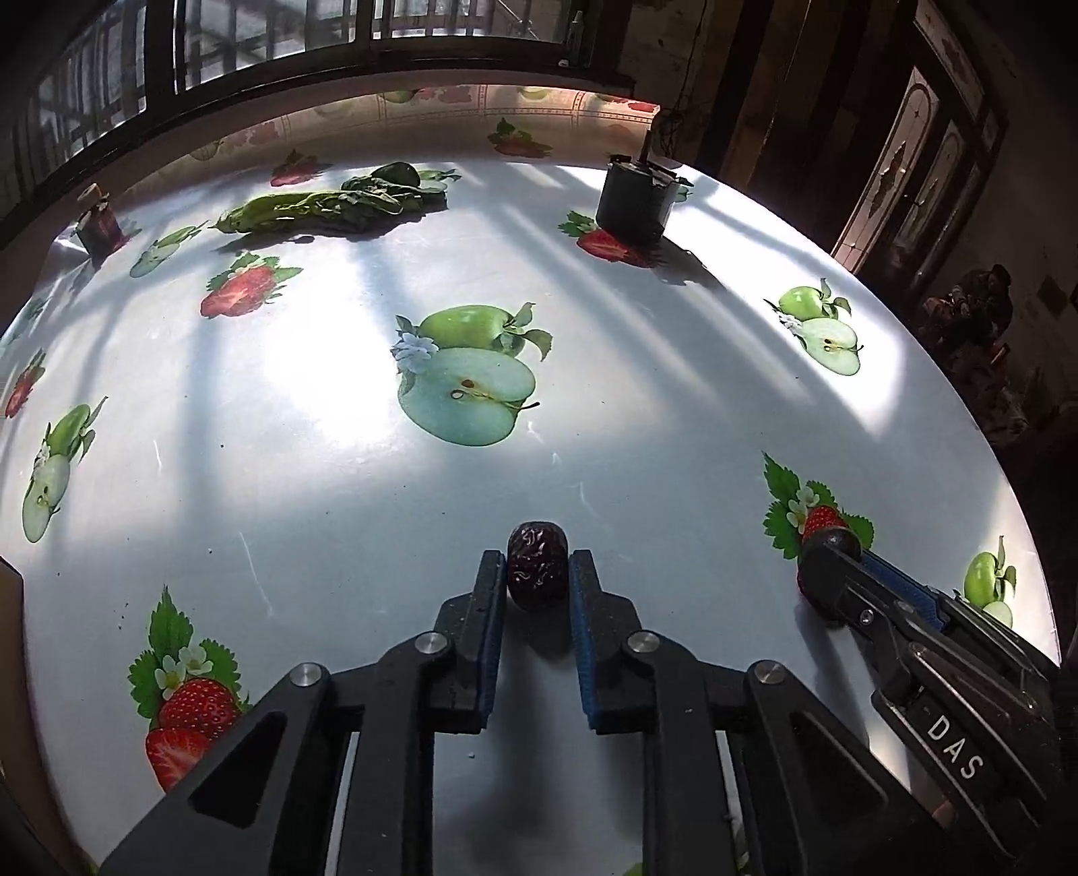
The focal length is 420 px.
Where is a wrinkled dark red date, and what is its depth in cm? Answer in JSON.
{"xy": [537, 565], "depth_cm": 12.0}
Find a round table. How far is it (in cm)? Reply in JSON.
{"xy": [641, 431], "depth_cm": 17.5}
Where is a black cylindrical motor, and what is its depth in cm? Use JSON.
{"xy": [634, 195], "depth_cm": 25.7}
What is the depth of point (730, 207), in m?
0.339
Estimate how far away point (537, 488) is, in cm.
15.3
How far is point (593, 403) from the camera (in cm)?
18.0
